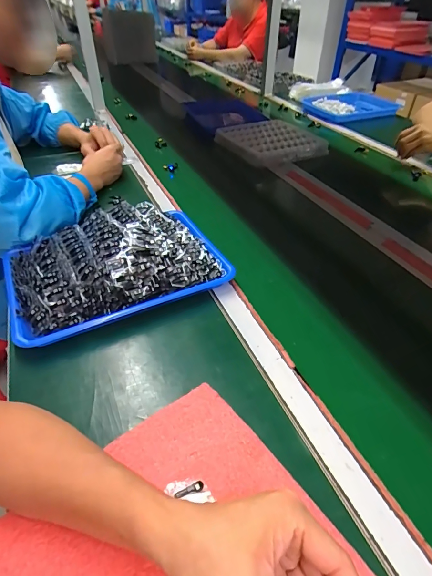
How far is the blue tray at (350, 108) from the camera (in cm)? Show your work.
Endpoints: (307, 113), (394, 101)
Actual size ≈ 34.5 cm
Size in the image = √((394 − 307)² + (113 − 101)²) = 88 px
Focal length ≈ 350 px
Depth = focal length × actual size ÷ size in the image = 350 × 34.5 ÷ 88 = 137.2 cm
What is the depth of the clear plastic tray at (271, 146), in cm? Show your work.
Endpoints: (214, 137), (328, 152)
Actual size ≈ 35.1 cm
Size in the image = √((328 − 214)² + (152 − 137)²) = 115 px
Depth = focal length × actual size ÷ size in the image = 350 × 35.1 ÷ 115 = 106.8 cm
